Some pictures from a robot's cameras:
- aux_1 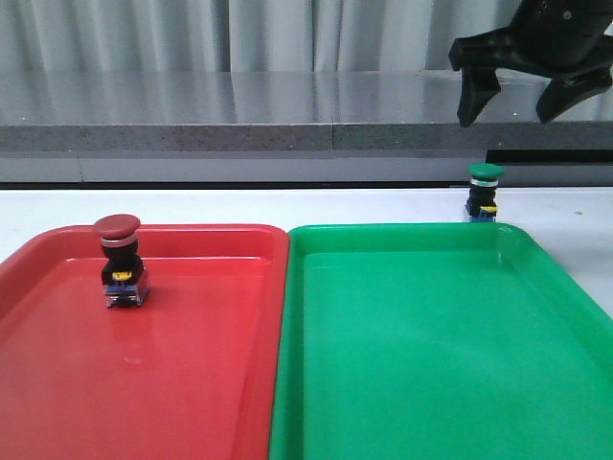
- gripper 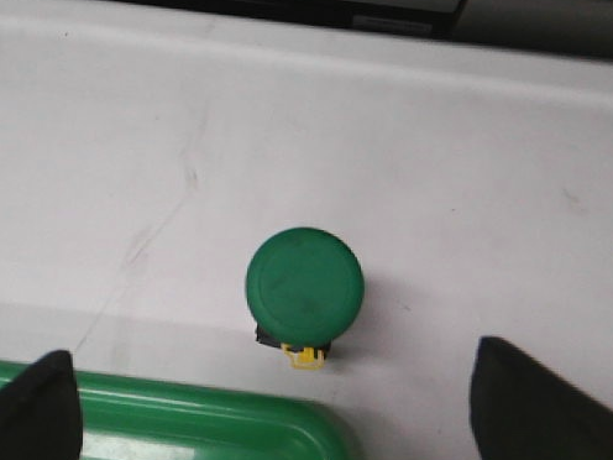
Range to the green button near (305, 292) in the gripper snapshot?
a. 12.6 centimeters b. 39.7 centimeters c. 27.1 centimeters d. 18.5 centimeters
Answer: d
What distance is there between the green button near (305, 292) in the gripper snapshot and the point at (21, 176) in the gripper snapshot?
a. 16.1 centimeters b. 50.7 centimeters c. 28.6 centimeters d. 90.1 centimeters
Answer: a
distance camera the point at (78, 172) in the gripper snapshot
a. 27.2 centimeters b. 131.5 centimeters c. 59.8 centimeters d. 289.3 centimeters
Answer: a
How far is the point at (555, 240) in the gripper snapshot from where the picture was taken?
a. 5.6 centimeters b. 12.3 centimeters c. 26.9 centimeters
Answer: c
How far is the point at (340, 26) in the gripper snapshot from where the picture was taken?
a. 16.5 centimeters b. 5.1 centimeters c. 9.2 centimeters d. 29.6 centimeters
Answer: d
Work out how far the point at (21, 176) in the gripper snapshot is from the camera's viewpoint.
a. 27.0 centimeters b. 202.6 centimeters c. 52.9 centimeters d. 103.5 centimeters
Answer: a
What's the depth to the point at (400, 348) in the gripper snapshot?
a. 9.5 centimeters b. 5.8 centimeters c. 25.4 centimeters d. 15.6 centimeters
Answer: c
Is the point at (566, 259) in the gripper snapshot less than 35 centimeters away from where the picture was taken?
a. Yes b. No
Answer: a
